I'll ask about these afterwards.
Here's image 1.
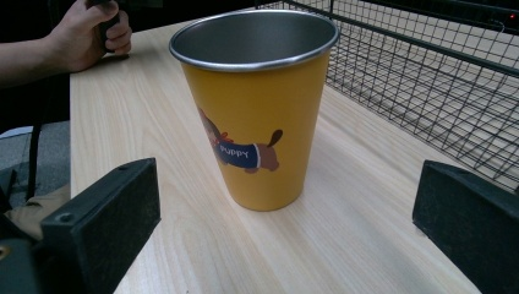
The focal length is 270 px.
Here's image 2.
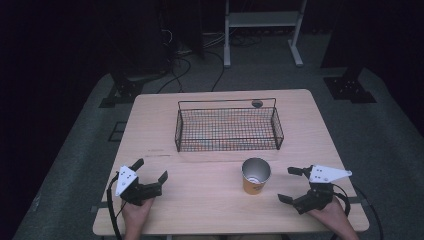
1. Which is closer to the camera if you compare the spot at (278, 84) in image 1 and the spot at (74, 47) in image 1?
the spot at (278, 84) in image 1
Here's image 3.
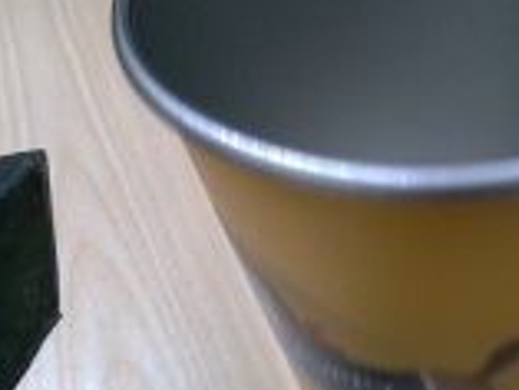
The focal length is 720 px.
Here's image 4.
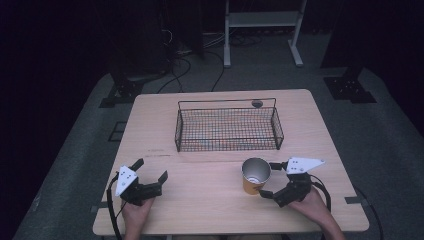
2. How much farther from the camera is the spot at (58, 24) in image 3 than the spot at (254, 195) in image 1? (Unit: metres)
0.134 metres
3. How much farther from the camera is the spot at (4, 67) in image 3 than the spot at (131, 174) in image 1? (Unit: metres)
0.213 metres
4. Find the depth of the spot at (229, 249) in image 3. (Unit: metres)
about 0.209 metres
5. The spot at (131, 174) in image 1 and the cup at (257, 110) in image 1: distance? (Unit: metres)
about 0.063 metres
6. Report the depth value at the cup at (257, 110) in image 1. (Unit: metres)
about 0.122 metres
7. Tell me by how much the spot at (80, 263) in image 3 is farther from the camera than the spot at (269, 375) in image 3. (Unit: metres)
about 0.034 metres
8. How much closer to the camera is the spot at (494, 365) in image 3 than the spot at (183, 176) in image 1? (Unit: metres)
0.118 metres
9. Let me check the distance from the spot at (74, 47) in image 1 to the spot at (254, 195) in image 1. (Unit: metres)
about 0.352 metres
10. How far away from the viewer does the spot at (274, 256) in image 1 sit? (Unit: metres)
about 0.160 metres
